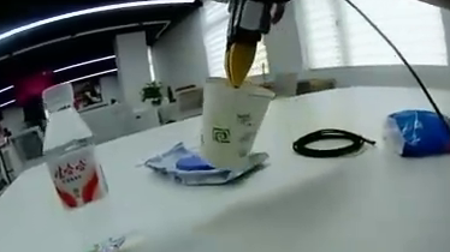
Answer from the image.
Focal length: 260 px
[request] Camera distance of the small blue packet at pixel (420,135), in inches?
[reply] Roughly 14.1 in from the viewpoint.
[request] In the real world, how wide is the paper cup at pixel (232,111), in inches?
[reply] My estimate is 2.1 in.
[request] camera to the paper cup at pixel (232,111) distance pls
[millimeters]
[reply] 229 mm from the camera.
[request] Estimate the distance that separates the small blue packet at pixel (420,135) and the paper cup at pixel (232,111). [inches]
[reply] Approximately 12.6 in.
